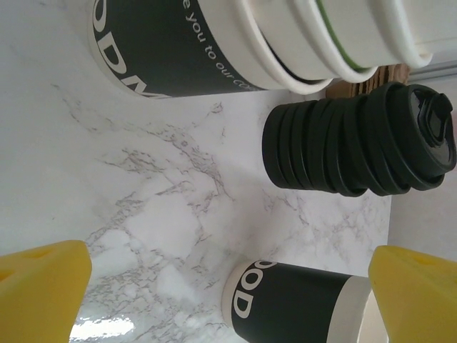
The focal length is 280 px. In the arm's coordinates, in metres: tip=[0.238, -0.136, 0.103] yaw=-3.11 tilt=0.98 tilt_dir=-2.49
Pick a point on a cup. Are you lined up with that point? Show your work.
Cup: at (275, 301)
Where the gripper would land if it went straight down: (101, 220)
Gap right in the image: about 0.100 m
Gap up in the image: about -0.065 m
Image right, in the arm's axes = (cos(yaw), sin(yaw)) = (cos(-3.11), sin(-3.11)) = (-1.000, -0.032)
Image up, in the arm's axes = (-sin(yaw), cos(yaw)) = (0.032, -1.000)
Move = gap right * image right + gap up * image up = 0.100 * (-1.000, -0.032) + (-0.065) * (0.032, -1.000) = (-0.102, 0.062) m
New position = tip + move = (0.238, -0.136) + (-0.102, 0.062) = (0.136, -0.074) m
Length of the move = sqrt((-0.102)^2 + 0.062^2) = 0.119 m
Lined up (within 0.02 m)? 0.119 >= 0.02, so no
